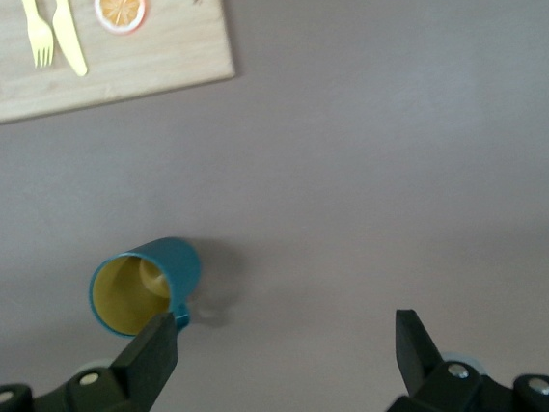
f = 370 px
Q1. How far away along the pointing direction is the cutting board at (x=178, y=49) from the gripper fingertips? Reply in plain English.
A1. Roughly 27.5 centimetres ahead of the tips.

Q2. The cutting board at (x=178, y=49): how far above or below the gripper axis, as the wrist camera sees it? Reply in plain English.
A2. Around 17.7 centimetres up, I think.

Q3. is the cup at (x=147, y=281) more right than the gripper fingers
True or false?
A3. false

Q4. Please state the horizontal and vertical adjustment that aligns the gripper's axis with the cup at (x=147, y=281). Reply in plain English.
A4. Move 18.1 centimetres to the left and 8.9 centimetres down.

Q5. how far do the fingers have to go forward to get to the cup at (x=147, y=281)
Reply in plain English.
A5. About 26.9 centimetres, forward only.

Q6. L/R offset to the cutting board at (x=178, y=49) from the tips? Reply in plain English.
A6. Estimate: 13.4 centimetres to the left.

